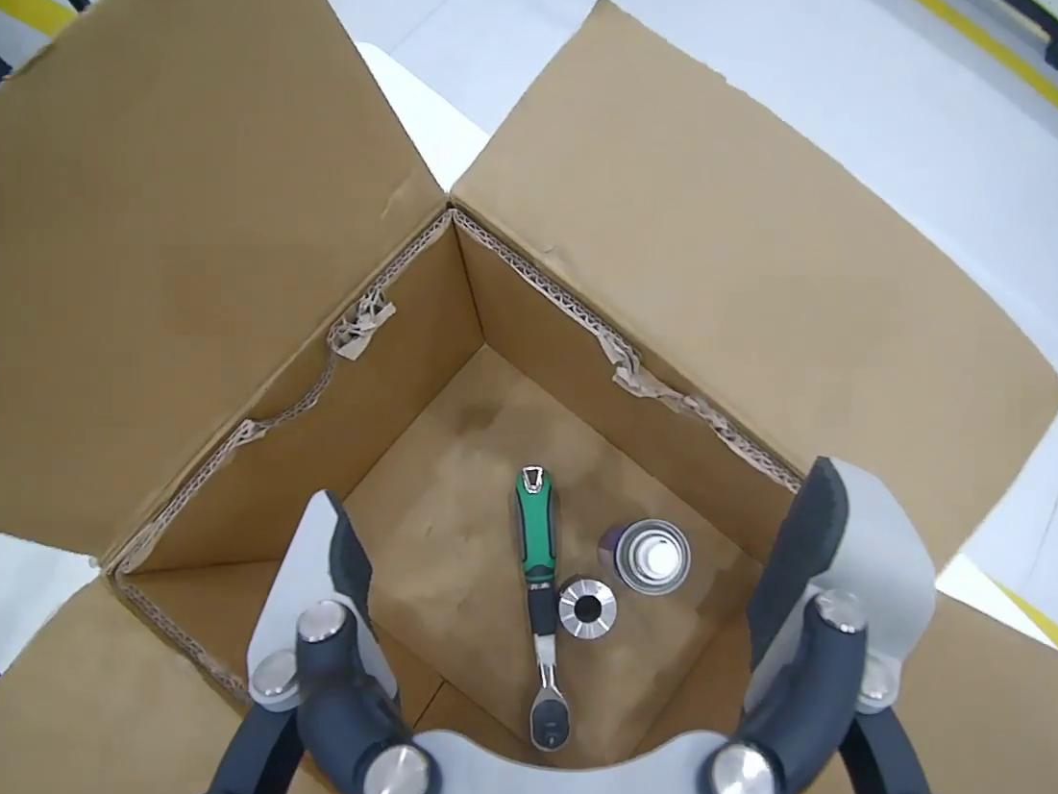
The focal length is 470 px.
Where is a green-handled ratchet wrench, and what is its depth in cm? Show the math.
Position in the image: (534, 491)
Edge pixels: (533, 465), (551, 751)
Size in the image = √((551 − 533)² + (751 − 465)²) = 287 px
Physical size ≈ 19.3 cm
Distance from the camera = focal length × physical size / size in the image = 470 × 19.3 / 287 = 31.6 cm
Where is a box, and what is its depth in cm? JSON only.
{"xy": [244, 305], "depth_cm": 18.0}
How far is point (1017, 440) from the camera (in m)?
0.211
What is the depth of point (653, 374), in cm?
23.1
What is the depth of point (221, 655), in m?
0.207
